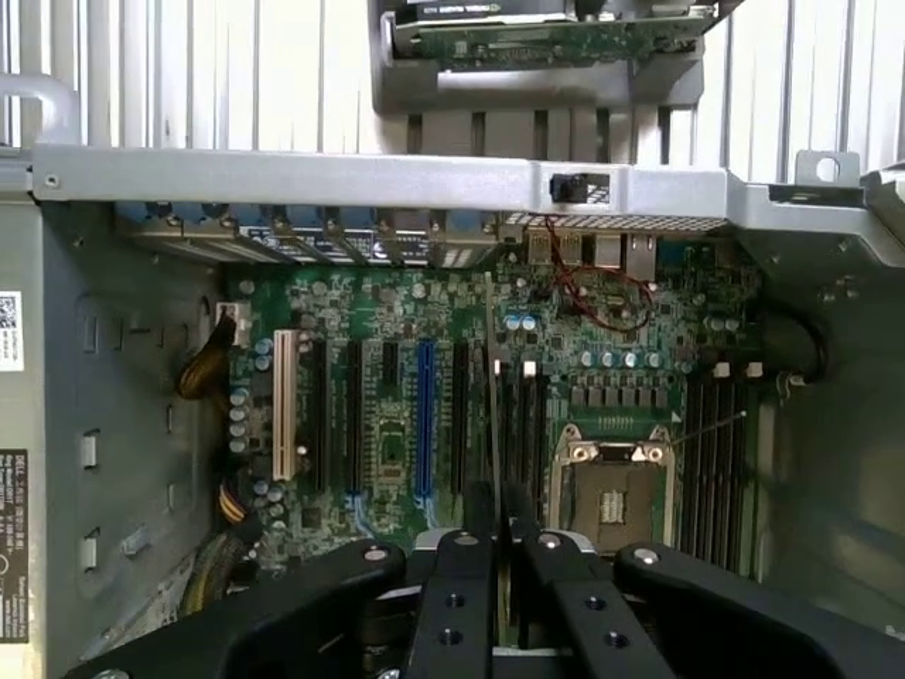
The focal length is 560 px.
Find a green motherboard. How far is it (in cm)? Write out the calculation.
Position in the image: (390, 374)
Endpoints: (231, 415), (684, 394)
Apparent span = sqrt((684 - 231)^2 + (415 - 394)^2) = 453 px
Real span ≈ 27.3 cm
Depth = focal length * real span / apparent span = 560 * 27.3 / 453 = 33.7 cm
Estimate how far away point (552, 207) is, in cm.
18.4
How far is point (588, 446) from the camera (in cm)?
34.0
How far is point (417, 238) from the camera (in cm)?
22.6
